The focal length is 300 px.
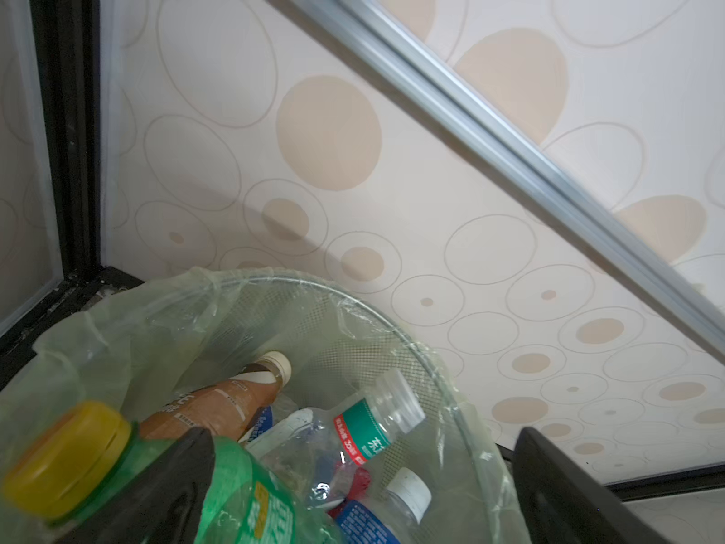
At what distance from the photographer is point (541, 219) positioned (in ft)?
1.095

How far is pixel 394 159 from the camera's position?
0.309 m

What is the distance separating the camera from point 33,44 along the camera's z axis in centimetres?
24.1

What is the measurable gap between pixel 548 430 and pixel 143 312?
2.531ft

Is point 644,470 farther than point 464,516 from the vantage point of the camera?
Yes

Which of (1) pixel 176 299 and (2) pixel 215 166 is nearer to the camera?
(1) pixel 176 299

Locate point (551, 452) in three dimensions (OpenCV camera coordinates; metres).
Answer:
(0.049, 0.044, 0.080)

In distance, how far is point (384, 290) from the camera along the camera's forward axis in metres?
0.436

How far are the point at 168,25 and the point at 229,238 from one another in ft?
0.685

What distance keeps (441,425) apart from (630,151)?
284 mm

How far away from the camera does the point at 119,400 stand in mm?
157

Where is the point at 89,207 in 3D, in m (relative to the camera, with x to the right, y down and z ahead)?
(-0.325, -0.072, 0.362)

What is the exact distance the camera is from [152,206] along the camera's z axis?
14.76 inches

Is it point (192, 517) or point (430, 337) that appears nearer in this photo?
point (192, 517)

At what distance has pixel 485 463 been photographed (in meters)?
0.214

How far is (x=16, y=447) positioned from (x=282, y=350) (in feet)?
0.540

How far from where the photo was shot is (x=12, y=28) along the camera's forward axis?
22.9cm

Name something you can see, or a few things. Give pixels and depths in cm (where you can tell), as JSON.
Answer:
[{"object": "clear bottle", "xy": [369, 423]}, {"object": "blue-labelled bottle", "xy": [407, 494], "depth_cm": 22.7}, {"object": "brown-labelled bottle", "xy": [213, 405], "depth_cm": 18.7}]
